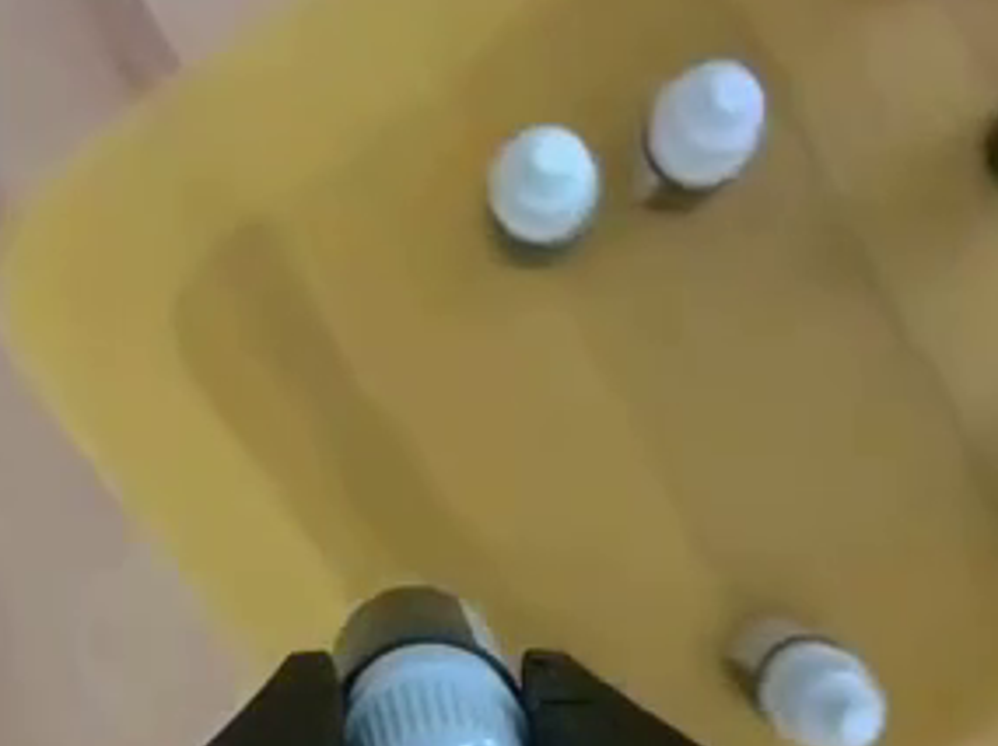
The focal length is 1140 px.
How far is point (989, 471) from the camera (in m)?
0.221
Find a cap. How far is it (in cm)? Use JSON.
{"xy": [817, 684], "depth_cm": 19.0}
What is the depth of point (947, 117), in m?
0.217
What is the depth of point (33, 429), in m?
0.241
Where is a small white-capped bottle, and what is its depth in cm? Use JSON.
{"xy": [702, 138], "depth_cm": 18.3}
